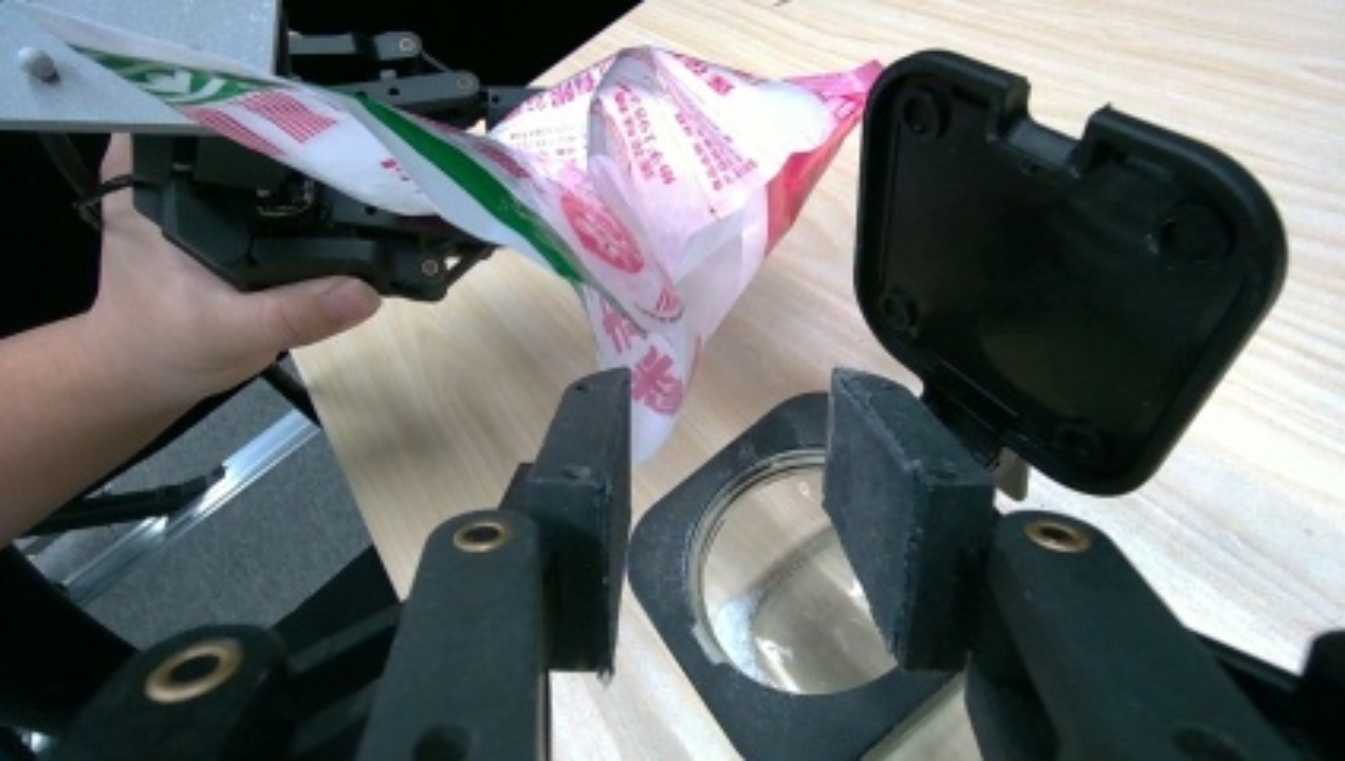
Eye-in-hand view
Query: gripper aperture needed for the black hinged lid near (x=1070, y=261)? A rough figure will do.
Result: 7 cm
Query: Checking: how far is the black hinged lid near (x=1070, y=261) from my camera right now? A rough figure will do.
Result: 11 cm
